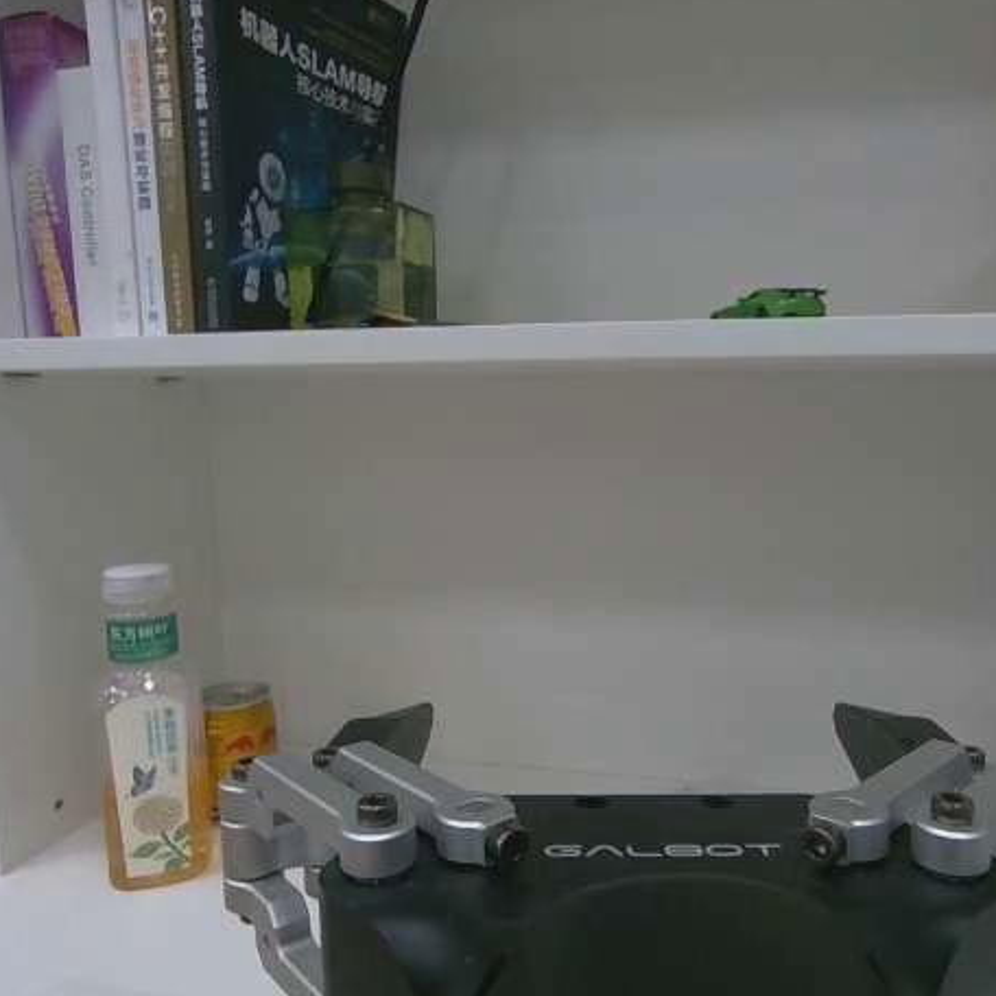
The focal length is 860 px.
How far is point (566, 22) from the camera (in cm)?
63.4
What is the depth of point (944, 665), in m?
0.639
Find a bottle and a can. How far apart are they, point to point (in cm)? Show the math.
Bottle: pixel (151, 730), depth ≈ 53.0 cm
Can: pixel (241, 737), depth ≈ 61.6 cm
Difference across the image ≈ 3.3 cm
Depth difference = 61.6 - 53.0 = 8.6 cm
Total distance = √(difference across the image² + depth difference²) = √(3.3² + 8.6²) = 9.2 cm
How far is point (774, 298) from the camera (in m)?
0.475
